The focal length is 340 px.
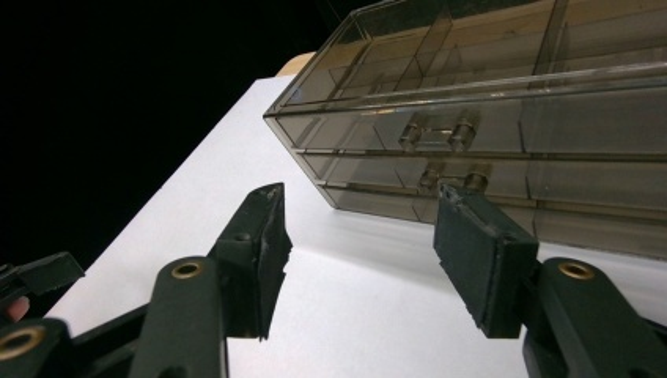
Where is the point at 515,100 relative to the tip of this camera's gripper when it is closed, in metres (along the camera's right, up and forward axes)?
(0.062, 0.041, 0.019)

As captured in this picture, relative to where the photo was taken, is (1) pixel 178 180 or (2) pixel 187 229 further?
(1) pixel 178 180

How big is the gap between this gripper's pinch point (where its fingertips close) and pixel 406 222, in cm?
14.1

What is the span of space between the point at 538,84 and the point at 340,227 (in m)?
0.18

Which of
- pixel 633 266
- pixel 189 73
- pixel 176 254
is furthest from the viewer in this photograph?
pixel 189 73

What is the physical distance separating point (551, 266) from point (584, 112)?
85 millimetres

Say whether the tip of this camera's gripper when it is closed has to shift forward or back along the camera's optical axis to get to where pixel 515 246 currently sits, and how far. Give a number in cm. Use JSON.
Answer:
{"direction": "back", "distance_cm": 4.4}

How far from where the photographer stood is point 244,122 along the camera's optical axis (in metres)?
0.49

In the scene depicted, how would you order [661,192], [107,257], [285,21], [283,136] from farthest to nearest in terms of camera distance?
[285,21] > [107,257] > [283,136] > [661,192]

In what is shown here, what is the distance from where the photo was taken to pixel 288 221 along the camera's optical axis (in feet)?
1.01

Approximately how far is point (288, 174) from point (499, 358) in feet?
0.82

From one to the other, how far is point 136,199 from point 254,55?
690mm

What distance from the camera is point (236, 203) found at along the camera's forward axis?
1.212ft

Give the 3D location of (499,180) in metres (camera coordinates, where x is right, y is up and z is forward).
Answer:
(0.082, 0.004, 0.169)

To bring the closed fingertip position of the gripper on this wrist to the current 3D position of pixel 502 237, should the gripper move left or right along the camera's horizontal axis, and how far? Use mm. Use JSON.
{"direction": "right", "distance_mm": 26}

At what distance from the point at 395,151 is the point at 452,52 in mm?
120

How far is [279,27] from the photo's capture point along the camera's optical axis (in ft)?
4.38

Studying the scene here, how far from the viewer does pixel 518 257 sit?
0.07m

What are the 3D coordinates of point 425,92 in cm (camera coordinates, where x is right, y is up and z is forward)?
(4.3, 4.5, 15.8)

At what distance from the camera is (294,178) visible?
1.137 ft

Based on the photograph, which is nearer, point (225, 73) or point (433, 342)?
point (433, 342)

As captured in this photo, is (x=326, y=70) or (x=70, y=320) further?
(x=70, y=320)

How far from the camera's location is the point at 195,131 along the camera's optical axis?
47.49 inches

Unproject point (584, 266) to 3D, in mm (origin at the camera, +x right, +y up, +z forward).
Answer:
(49, -15, 66)

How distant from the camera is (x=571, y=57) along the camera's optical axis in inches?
8.56

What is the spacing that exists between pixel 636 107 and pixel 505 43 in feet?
0.48

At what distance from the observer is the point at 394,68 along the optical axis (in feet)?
0.96
